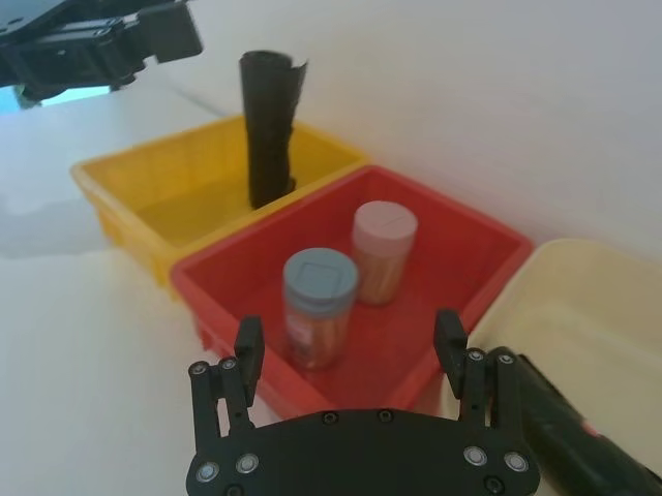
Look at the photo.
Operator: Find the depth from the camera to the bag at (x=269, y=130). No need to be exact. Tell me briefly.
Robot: About 39 cm.
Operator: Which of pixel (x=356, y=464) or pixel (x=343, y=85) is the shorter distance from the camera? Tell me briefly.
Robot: Going with pixel (x=356, y=464).
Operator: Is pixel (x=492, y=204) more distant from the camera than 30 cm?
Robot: Yes.
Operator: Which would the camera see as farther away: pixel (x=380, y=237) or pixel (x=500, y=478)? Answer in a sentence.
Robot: Pixel (x=380, y=237), it's more distant.
